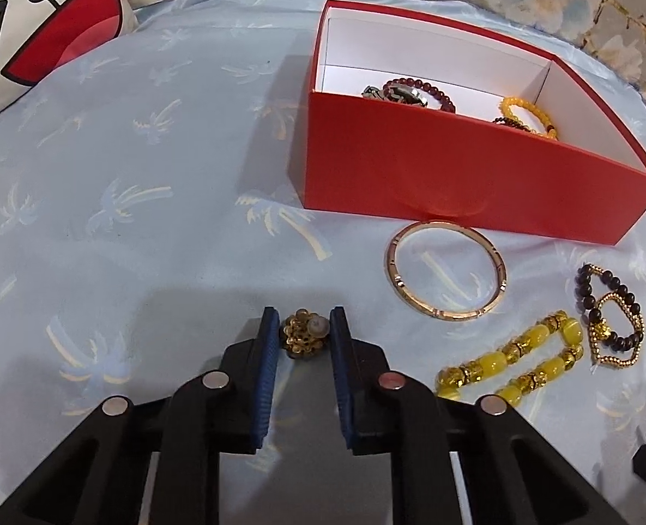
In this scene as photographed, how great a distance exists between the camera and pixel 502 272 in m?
0.15

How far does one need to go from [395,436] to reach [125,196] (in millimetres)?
173

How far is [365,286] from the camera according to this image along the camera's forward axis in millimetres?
144

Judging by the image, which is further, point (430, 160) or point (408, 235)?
point (408, 235)

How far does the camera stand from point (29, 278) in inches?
4.86

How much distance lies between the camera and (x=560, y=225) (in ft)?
0.53

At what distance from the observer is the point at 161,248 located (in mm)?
144

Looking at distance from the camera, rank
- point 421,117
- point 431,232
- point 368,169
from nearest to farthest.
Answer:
point 421,117 < point 368,169 < point 431,232

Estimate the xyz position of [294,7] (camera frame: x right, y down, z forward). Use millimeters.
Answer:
(-32, -314, 327)

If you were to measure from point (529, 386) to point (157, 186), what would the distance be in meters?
0.21

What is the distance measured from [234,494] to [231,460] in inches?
0.50

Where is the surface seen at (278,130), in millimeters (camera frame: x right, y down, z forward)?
(-28, -84, 202)

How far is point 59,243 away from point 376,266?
0.16 metres

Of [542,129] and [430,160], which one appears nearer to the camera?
[430,160]

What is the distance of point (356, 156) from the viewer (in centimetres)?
13.7

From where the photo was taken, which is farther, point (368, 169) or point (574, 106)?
point (574, 106)

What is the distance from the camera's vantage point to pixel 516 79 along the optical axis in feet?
0.82

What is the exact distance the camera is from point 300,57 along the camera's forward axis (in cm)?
26.8

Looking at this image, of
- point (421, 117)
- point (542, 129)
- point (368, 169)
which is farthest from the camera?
point (542, 129)

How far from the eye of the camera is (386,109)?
116 mm

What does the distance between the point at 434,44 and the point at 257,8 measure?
0.733ft

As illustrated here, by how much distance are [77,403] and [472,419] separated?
138 millimetres

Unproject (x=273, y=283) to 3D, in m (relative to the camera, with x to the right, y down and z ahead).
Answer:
(-0.021, 0.009, 0.141)
